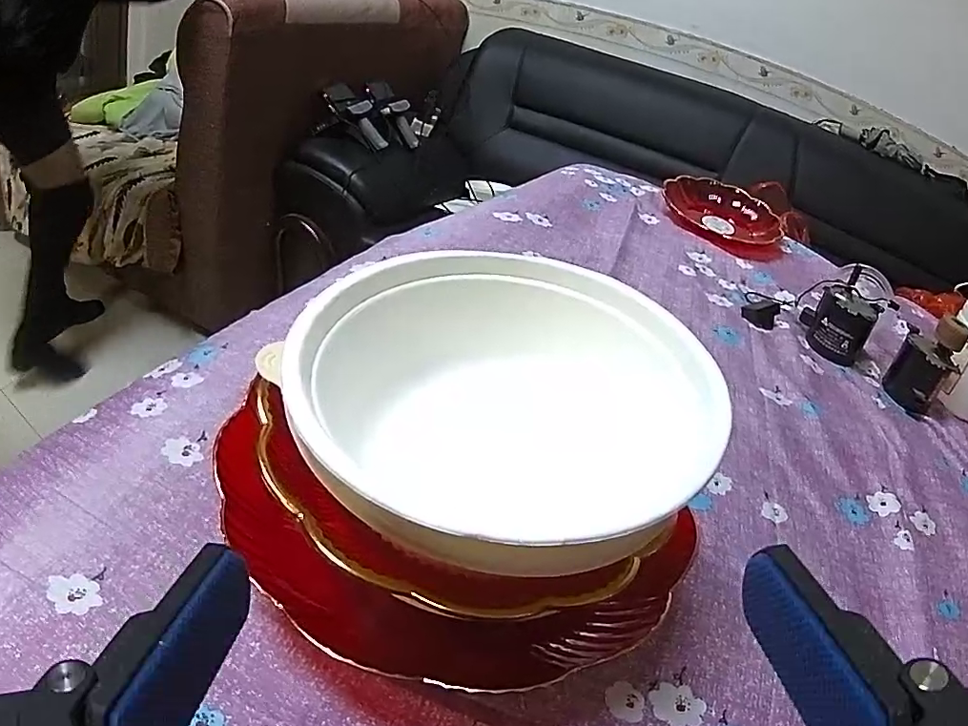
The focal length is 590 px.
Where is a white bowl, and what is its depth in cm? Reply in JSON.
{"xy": [511, 415], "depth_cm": 25.2}
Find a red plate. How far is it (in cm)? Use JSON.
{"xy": [358, 622], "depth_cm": 17.1}
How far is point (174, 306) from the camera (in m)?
1.488
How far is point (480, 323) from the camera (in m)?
0.252
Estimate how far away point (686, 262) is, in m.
0.579
